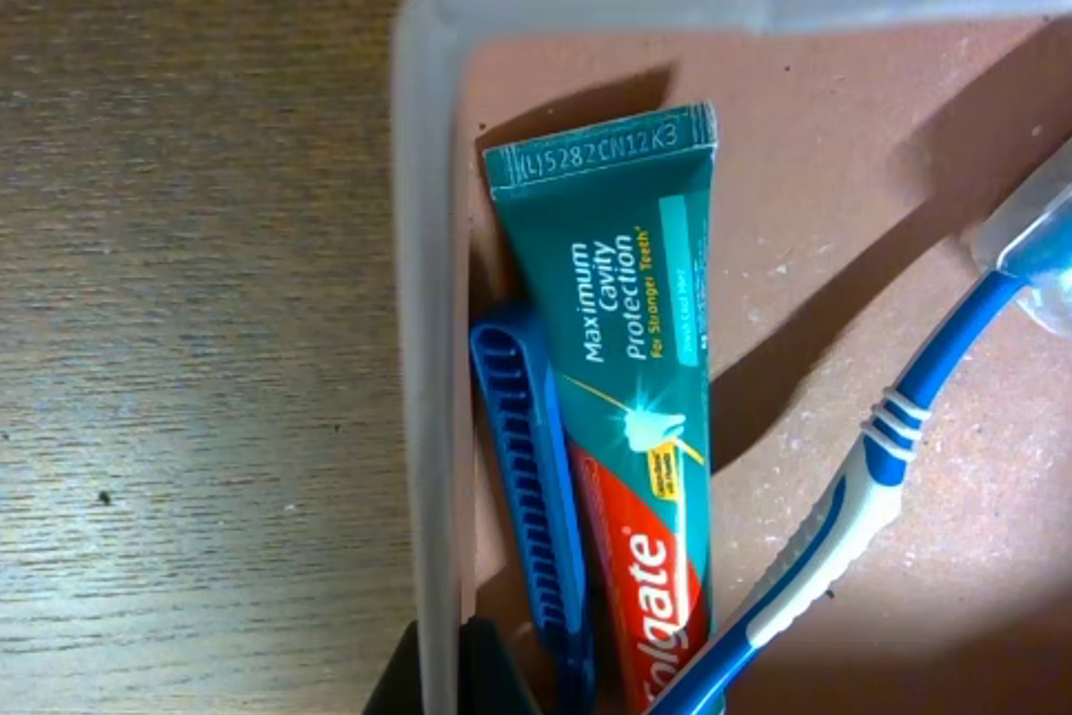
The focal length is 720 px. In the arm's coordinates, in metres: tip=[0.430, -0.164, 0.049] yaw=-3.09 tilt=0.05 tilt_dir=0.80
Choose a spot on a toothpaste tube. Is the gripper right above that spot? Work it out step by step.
Toothpaste tube: at (598, 187)
Where the gripper would land: (465, 446)
Gap right in the image: about 0.021 m
Gap up in the image: about 0.052 m
Image right, in the arm's axes = (cos(yaw), sin(yaw)) = (cos(-3.09), sin(-3.09)) = (-0.999, -0.052)
Image up, in the arm's axes = (-sin(yaw), cos(yaw)) = (0.052, -0.999)
Move = gap right * image right + gap up * image up = 0.021 * (-0.999, -0.052) + 0.052 * (0.052, -0.999) = (-0.018, -0.053) m
Goal = tip + move = (0.430, -0.164) + (-0.018, -0.053) = (0.412, -0.217) m
Length of the move = sqrt((-0.018)^2 + (-0.053)^2) = 0.056 m
Lined up (within 0.02 m)? 0.056 >= 0.02, so no
